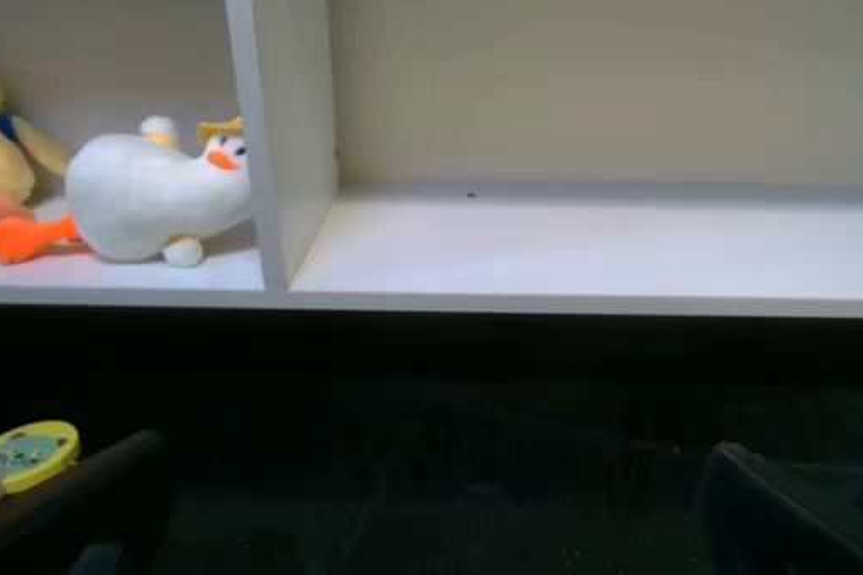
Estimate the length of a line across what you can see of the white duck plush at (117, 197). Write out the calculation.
Actual span ≈ 7.3 cm
Edges: (116, 261), (119, 135)
Span in the image = √((119 - 116)² + (261 - 135)²) = 126 px
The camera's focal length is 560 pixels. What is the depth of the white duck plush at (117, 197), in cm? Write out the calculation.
Depth = focal length × actual span / span in the image = 560 × 7.3 / 126 = 32.4 cm
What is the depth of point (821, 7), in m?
0.413
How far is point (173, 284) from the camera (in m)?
0.311
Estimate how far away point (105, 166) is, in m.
0.299
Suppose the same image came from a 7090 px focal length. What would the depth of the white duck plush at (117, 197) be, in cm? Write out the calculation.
Depth = focal length × actual span / span in the image = 7090 × 7.3 / 126 = 410.8 cm
